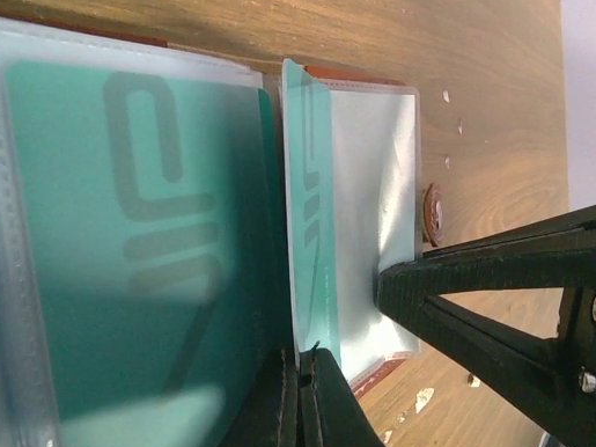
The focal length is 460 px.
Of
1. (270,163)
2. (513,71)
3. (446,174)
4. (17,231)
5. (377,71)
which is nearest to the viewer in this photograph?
(17,231)

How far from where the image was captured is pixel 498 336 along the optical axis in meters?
0.148

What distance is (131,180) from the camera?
2.94 inches

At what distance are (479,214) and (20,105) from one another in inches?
9.41

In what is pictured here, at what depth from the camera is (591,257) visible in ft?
0.372

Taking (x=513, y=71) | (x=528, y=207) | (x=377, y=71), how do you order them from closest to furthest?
(x=377, y=71)
(x=513, y=71)
(x=528, y=207)

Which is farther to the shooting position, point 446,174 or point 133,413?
point 446,174

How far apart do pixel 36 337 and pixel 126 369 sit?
1.7cm

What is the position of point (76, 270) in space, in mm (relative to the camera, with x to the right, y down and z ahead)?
(-34, 7, 69)

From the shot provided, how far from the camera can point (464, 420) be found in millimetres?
235

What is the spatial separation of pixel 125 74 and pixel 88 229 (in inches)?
1.00

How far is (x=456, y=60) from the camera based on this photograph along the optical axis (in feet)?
0.748

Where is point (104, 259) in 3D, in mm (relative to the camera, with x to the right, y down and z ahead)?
(-31, 6, 73)

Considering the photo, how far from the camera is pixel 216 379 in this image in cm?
9.4

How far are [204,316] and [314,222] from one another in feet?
0.124

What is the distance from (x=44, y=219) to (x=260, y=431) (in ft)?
0.140

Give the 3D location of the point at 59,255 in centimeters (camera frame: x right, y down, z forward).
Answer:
(-3.5, 0.5, 6.7)

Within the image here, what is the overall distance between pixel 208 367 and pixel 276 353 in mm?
14

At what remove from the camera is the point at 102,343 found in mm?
73

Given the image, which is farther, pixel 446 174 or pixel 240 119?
pixel 446 174

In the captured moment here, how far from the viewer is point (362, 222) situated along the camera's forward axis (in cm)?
14.4

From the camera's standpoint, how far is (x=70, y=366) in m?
0.070

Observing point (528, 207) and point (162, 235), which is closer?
point (162, 235)
